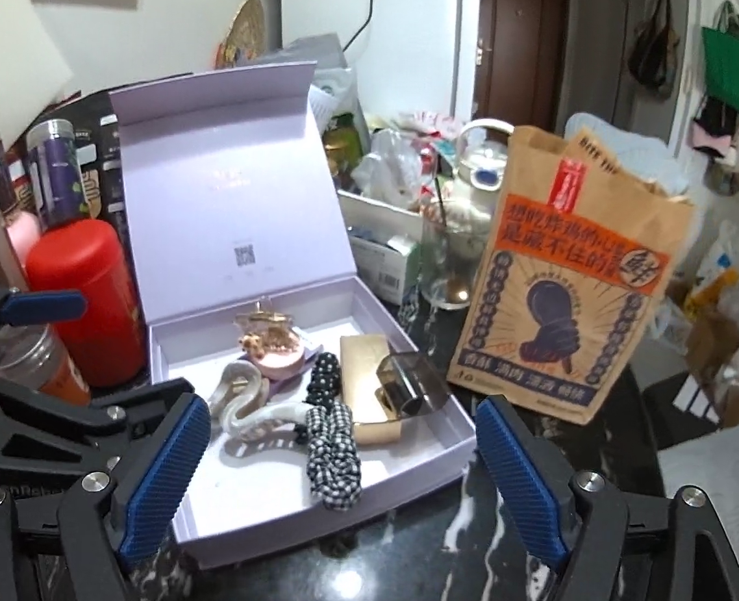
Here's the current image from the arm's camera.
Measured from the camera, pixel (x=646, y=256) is 0.239 meters away.
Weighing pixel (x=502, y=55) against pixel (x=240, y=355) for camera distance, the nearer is pixel (x=240, y=355).
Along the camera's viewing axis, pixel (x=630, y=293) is 0.261 meters out.
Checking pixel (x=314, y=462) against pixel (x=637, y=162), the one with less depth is pixel (x=314, y=462).
